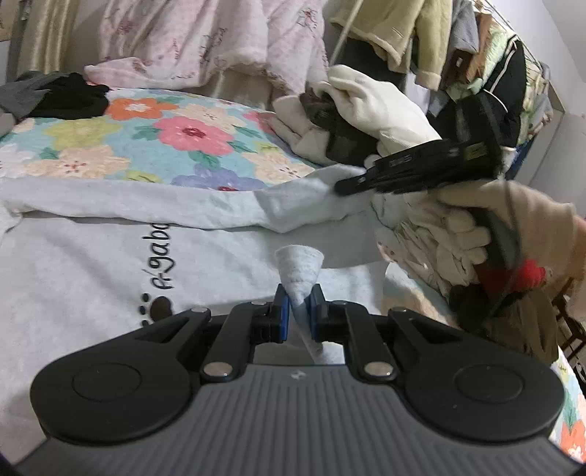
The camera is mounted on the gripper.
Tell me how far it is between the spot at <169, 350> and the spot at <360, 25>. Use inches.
51.6
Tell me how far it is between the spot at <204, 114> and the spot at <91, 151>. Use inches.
12.4
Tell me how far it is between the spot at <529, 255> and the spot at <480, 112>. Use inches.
6.0
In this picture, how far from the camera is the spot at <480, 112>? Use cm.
20.7
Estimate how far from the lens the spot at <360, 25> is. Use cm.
93.7
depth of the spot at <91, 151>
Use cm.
30.4
